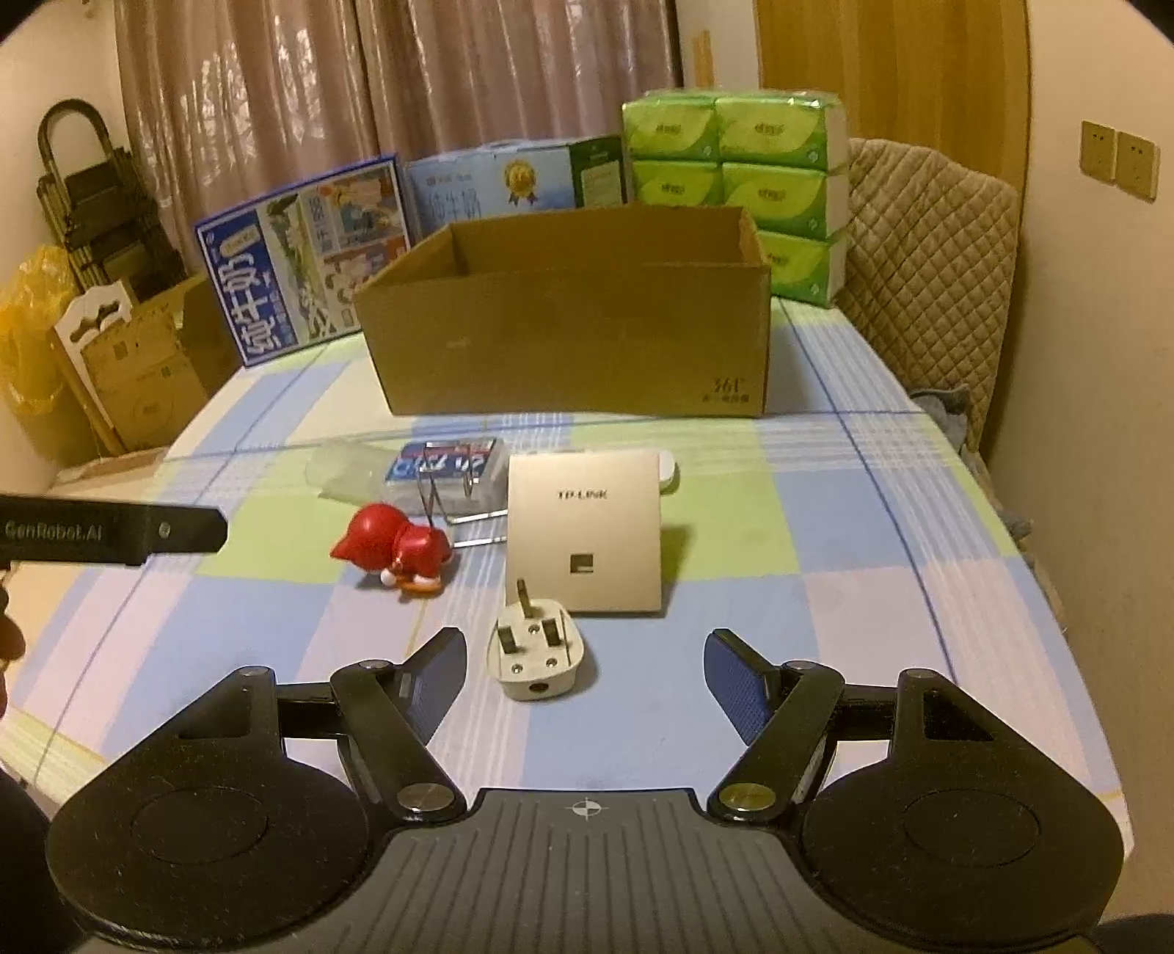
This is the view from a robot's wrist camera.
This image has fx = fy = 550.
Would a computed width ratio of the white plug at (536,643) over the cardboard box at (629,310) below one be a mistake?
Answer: No.
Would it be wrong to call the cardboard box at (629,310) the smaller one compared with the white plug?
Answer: Yes.
